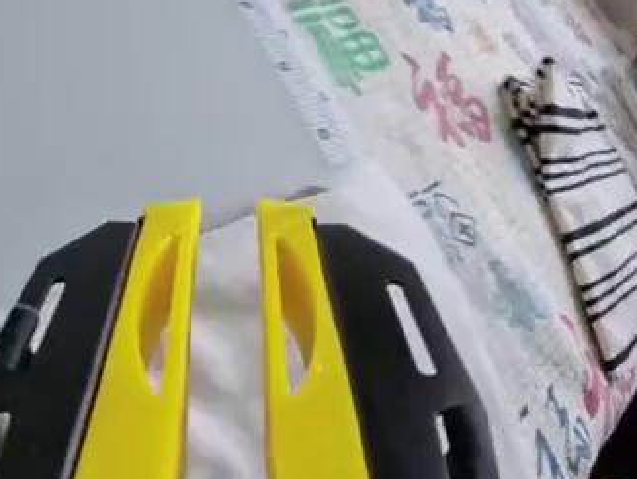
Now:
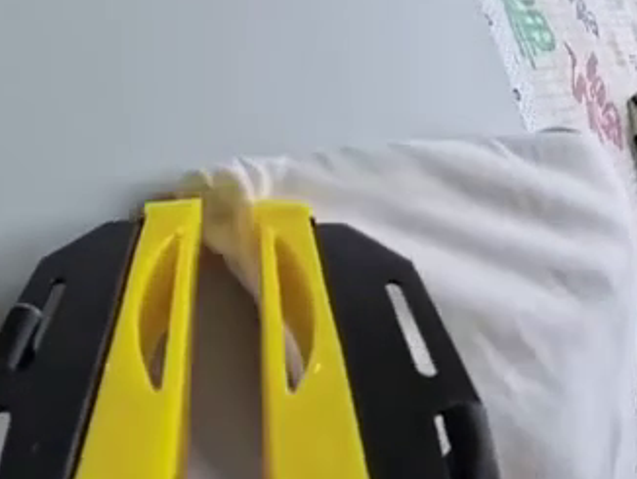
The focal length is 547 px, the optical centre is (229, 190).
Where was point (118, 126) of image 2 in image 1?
out of view
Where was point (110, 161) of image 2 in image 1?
out of view
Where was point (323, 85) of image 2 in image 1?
[59, 207]
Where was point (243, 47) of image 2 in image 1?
out of view
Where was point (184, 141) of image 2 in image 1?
out of view
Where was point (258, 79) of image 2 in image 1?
out of view
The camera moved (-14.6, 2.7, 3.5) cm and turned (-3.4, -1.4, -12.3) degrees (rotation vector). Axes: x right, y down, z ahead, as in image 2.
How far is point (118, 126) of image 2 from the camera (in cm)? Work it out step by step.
Same point in image 1: out of view, so can't triangulate
Depth by eye ≈ 22.0 cm
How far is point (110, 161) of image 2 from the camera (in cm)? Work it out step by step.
Same point in image 1: out of view, so can't triangulate
Depth by eye ≈ 21.3 cm
